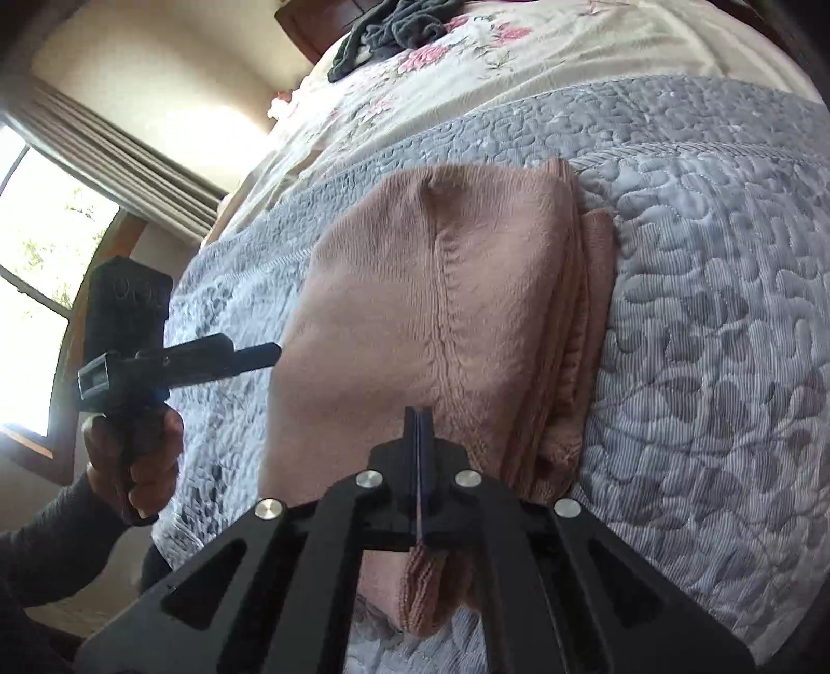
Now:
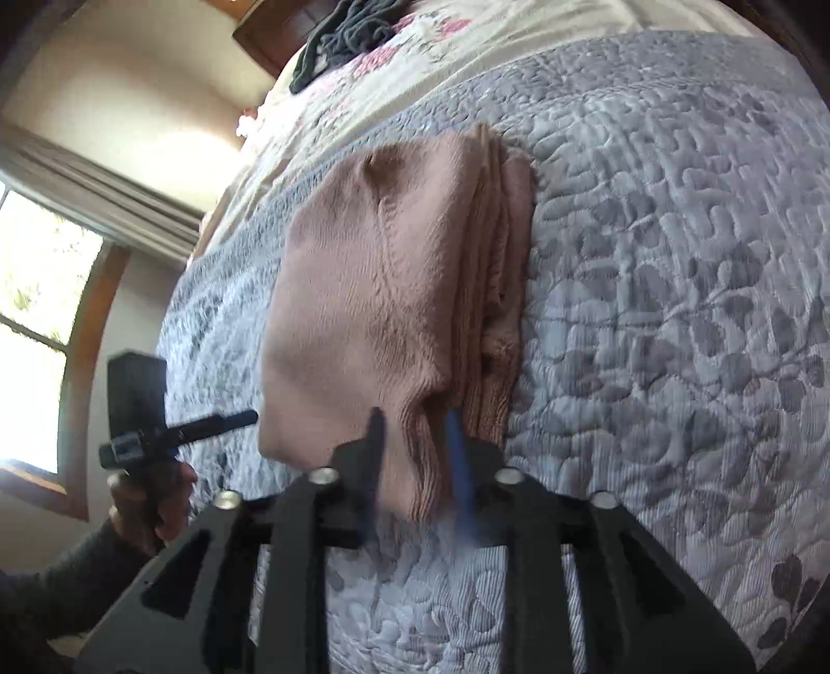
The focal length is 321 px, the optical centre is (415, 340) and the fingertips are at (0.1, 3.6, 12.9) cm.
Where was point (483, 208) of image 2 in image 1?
[566, 277]
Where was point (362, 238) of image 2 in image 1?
[412, 280]
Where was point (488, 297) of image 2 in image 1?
[559, 393]
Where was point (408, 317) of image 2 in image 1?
[465, 404]
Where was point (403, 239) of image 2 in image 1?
[468, 298]
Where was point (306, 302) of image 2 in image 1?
[334, 344]
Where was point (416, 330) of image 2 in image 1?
[472, 423]
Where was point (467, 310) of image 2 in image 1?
[535, 410]
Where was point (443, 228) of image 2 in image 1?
[528, 304]
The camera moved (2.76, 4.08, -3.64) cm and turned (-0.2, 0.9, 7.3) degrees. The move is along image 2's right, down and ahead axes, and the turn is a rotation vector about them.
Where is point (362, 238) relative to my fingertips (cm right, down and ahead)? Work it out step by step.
In image 1: (412, 280)
Lens distortion: too large to triangulate
Depth by eye ≈ 22.3 cm
Right of the camera ≈ -3.9 cm
Down from the camera ≈ -7.4 cm
Offset = (right, down, depth) − fingertips = (-3.9, -7.4, 22.3) − (0.1, 3.6, 12.9) = (-4.0, -11.0, 9.4) cm
If I closed now, would that point be between the fingertips? no
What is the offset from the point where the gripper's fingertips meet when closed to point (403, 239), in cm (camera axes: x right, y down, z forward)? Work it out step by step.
In image 1: (468, 298)
Lens distortion: small
With the camera's turn undone = (468, 298) rotated by (0.2, -0.9, -7.3) degrees = (457, 291)
Disparity in x = 457 − 403 = 54 px
Pixels from centre = 457 − 415 = 42 px
Depth = (focal length × move right − pixels from centre × move ahead) ÷ disparity = (321 × 2.76 − 42 × (-3.64)) ÷ 54 = (885.96 − (-152.88)) ÷ 54 = 1038.84 ÷ 54 = 19.2 cm
Right of the camera ≈ -0.8 cm
Down from the camera ≈ -6.3 cm
Offset = (right, down, depth) − fingertips = (-0.8, -6.3, 19.2) − (0.1, 3.6, 12.9) = (-0.9, -9.9, 6.3) cm
If I closed now, would that point be between the fingertips? no
